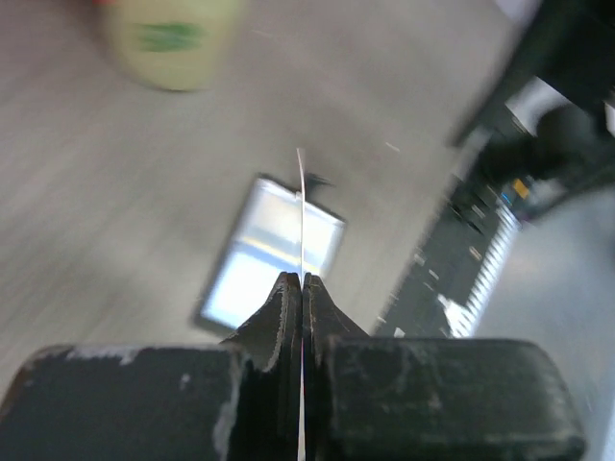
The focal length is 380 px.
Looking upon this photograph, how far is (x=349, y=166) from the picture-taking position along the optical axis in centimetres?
42.3

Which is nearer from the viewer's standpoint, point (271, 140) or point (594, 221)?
point (271, 140)

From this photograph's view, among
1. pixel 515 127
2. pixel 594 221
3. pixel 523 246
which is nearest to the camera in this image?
pixel 515 127

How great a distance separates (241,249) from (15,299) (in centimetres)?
17.4

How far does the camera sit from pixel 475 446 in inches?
1.14

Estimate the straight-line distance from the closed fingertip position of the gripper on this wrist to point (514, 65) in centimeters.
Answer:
16.5

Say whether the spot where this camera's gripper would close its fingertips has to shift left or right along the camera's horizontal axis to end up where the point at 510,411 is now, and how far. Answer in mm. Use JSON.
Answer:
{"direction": "right", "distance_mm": 20}

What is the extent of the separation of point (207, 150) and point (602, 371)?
2.250 ft

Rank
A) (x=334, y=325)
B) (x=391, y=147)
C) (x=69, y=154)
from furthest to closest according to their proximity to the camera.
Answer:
1. (x=391, y=147)
2. (x=69, y=154)
3. (x=334, y=325)

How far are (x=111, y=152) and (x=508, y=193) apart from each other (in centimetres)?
50.7

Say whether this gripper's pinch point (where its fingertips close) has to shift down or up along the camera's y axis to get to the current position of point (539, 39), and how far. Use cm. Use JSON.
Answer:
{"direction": "up", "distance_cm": 11.8}

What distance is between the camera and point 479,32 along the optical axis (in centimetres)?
56.1

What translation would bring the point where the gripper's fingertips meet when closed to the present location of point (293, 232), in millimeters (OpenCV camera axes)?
(-11, -18, 225)

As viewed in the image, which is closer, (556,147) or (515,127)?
(556,147)

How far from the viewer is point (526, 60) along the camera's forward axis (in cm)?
20.2

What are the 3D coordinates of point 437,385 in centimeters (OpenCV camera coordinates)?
(1.1, 1.3, 3.2)

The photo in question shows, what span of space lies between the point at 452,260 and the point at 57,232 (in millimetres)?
421

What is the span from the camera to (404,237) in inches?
17.59

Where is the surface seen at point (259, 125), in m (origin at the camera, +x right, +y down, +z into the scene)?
(-0.049, -0.108, 0.379)

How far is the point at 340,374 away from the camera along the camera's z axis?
35mm

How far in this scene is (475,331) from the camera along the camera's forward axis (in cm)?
48.0

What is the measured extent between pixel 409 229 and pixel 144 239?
0.961 ft

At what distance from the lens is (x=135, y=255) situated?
31.4cm

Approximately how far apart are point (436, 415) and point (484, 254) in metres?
0.526

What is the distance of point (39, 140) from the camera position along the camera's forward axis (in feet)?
0.957

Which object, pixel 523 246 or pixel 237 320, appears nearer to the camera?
pixel 237 320

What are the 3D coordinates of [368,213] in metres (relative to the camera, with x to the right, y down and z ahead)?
(0.068, -0.021, 0.427)
